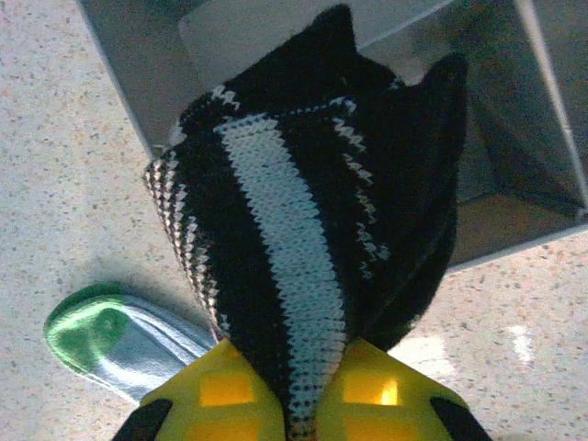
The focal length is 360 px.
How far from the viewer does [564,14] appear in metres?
0.128

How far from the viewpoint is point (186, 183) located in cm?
6.9

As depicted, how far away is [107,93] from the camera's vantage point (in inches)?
8.26

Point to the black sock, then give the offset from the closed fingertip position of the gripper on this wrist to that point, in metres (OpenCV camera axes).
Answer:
[294,211], offset (-0.002, -0.037, -0.028)

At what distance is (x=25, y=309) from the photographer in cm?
25.4

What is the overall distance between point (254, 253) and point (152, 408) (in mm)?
31

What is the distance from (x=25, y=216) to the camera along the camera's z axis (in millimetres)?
238

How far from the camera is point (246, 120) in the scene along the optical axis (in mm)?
67

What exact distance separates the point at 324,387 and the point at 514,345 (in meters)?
0.181

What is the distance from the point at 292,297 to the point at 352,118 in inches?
1.34

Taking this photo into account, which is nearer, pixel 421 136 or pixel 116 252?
pixel 421 136

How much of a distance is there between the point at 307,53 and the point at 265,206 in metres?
0.029

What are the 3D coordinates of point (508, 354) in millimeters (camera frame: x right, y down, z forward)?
(119, 72, 199)

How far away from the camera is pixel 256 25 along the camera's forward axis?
0.598 ft

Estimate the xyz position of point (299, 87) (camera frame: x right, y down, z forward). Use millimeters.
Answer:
(1, -25, 66)

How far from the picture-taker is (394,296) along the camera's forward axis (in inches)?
2.96

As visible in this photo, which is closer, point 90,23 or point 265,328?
point 265,328
